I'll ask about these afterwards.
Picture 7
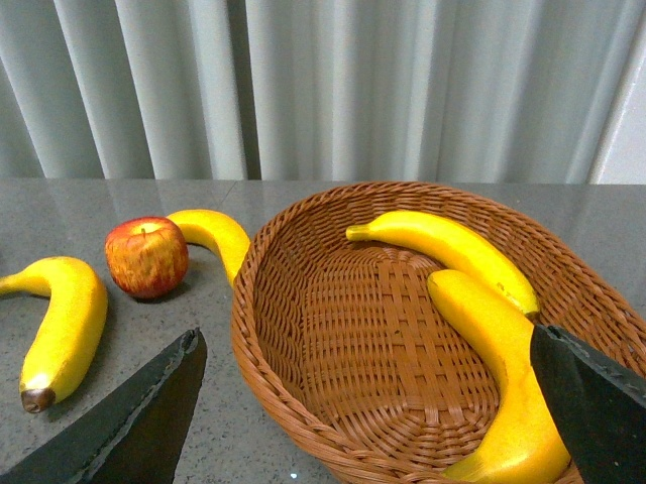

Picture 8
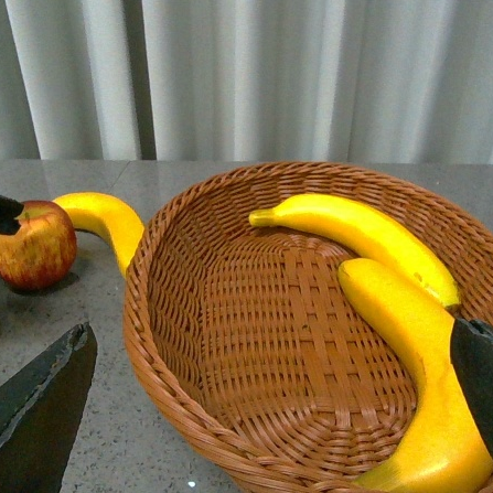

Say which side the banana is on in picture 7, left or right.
left
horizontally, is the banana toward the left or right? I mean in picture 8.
right
